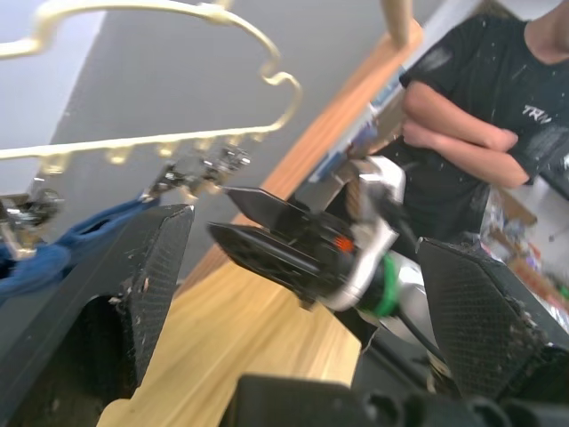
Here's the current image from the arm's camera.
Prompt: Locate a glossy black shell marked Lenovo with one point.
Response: not found

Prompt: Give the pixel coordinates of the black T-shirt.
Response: (x=494, y=78)

